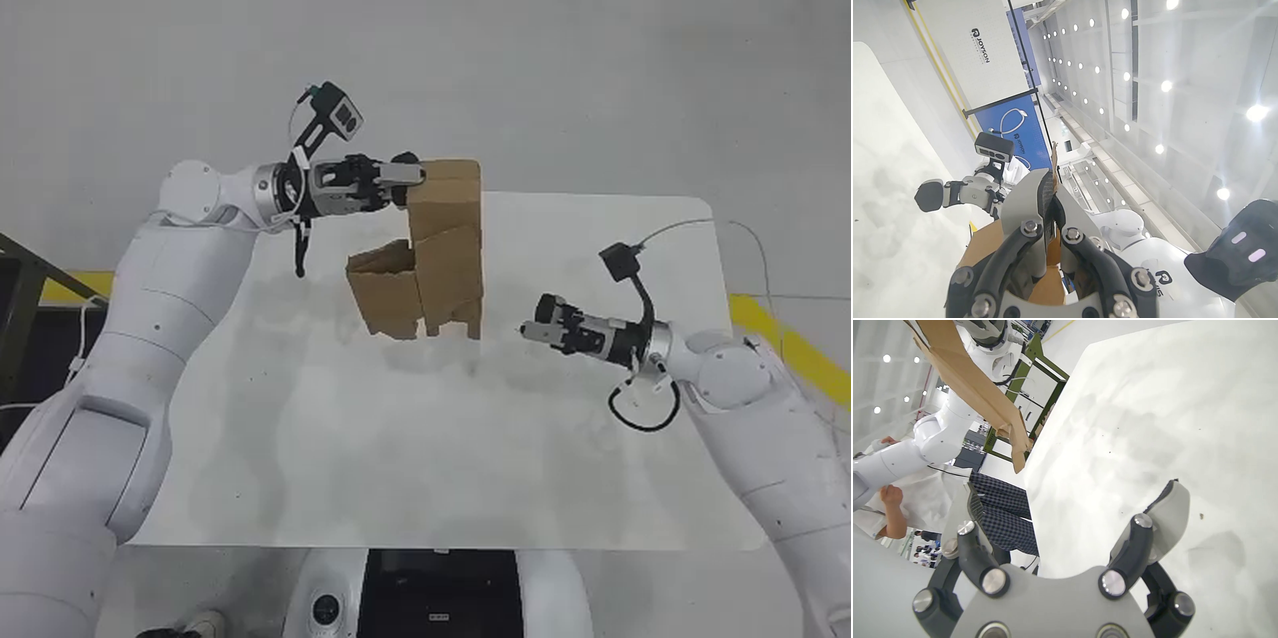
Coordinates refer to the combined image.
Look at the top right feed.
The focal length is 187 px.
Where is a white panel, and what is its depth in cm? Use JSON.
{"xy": [971, 47], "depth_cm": 234.6}
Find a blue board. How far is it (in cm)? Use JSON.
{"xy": [991, 121], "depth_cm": 297.2}
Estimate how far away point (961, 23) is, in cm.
218.0
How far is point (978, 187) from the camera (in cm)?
34.9
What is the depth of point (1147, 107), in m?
4.547
